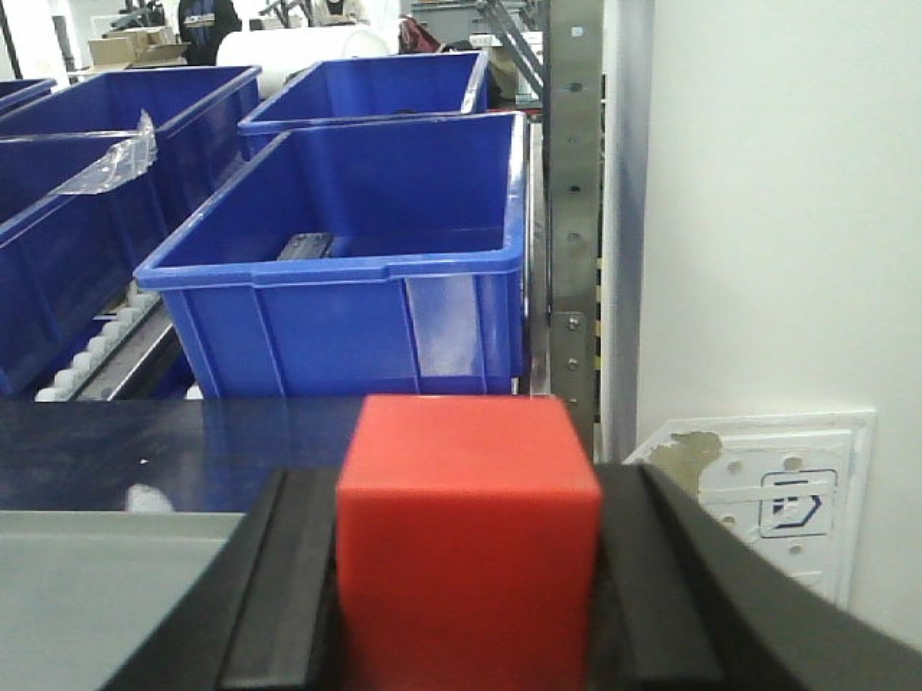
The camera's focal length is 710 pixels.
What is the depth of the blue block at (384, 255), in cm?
64.6
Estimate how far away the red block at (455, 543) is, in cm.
8.5
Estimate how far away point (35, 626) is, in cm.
43.3
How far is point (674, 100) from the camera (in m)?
0.738
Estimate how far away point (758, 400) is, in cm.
84.5
